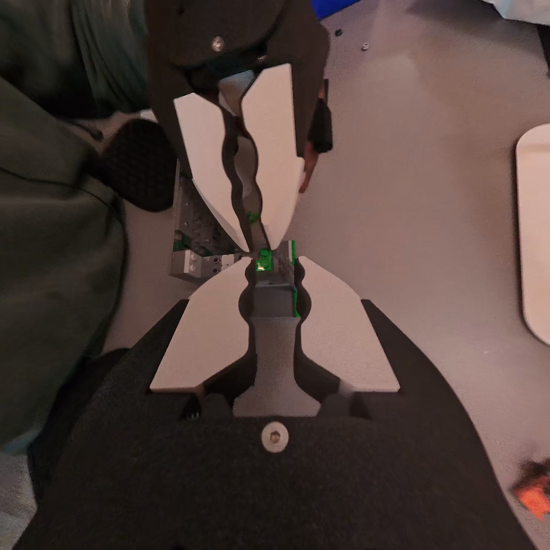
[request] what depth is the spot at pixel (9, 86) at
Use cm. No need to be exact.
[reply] 25 cm
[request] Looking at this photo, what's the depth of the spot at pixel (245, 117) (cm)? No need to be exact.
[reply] 12 cm
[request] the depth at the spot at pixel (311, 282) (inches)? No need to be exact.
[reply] 4 in
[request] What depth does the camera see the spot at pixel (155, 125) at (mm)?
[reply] 361 mm
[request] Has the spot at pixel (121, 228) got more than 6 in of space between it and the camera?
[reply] Yes
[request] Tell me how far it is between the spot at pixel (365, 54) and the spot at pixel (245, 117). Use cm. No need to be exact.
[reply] 33 cm
